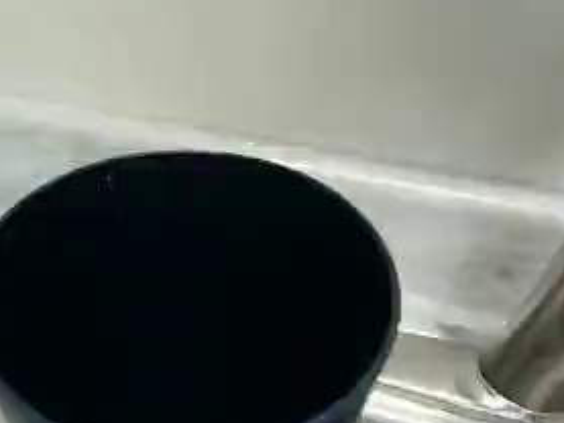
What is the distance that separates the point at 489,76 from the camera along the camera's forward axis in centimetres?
35.8

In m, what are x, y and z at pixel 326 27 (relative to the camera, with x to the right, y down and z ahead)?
(0.024, -0.114, 0.359)

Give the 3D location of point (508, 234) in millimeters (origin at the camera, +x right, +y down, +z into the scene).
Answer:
(151, 20, 375)

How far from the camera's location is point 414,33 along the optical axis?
35.4 cm

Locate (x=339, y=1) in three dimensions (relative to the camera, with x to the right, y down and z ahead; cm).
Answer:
(3.1, -12.6, 35.1)

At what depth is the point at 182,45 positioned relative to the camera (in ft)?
1.239

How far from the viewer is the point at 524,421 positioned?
30.5cm

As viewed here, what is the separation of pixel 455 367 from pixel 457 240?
0.093 metres

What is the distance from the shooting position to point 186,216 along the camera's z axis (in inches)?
5.07

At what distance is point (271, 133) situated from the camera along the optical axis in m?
0.397

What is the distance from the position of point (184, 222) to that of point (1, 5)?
14.07 inches

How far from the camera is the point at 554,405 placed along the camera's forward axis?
30.6cm

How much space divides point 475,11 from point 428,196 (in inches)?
4.32

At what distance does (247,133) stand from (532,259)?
221 millimetres

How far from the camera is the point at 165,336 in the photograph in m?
0.143

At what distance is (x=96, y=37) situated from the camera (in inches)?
15.12
